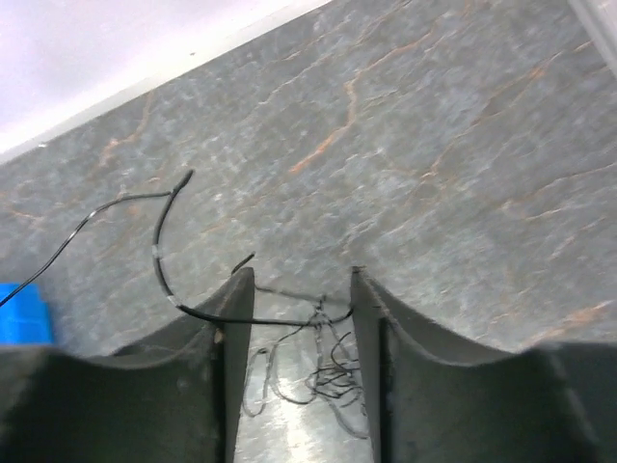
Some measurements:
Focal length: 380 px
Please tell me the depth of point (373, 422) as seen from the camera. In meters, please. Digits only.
0.095
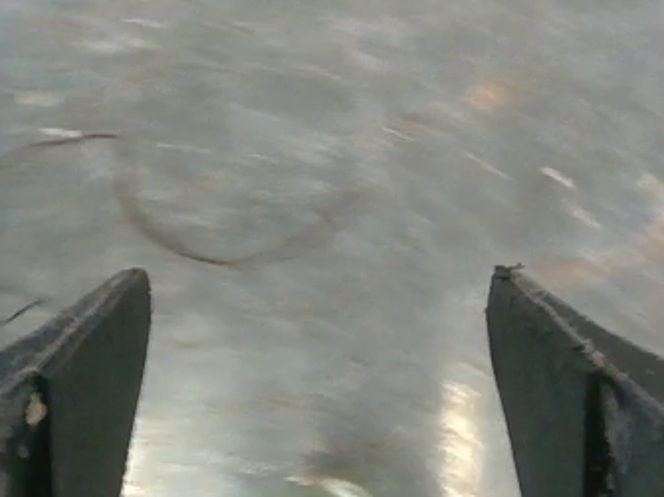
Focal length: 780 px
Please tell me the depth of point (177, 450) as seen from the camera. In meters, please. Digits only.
0.396
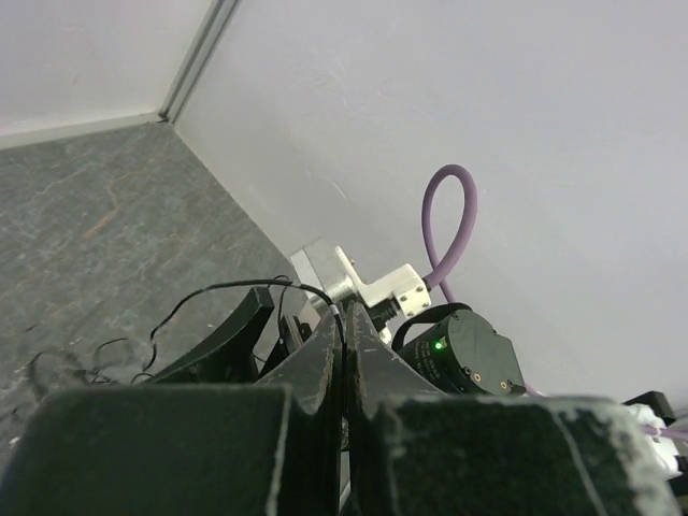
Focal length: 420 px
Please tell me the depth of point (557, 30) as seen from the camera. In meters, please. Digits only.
0.547
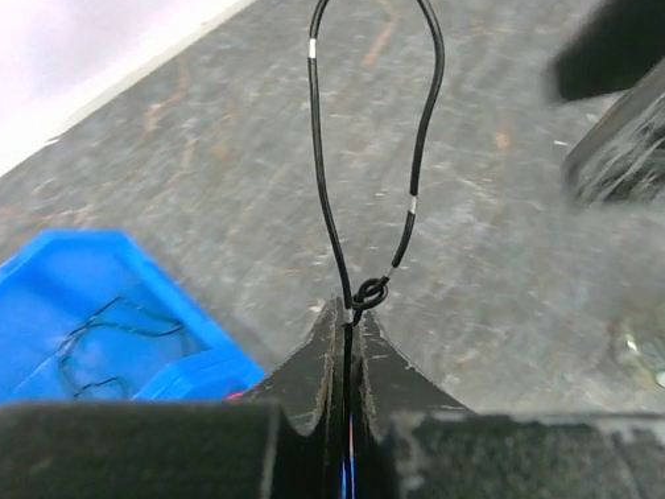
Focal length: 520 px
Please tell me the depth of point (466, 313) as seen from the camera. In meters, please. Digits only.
0.432
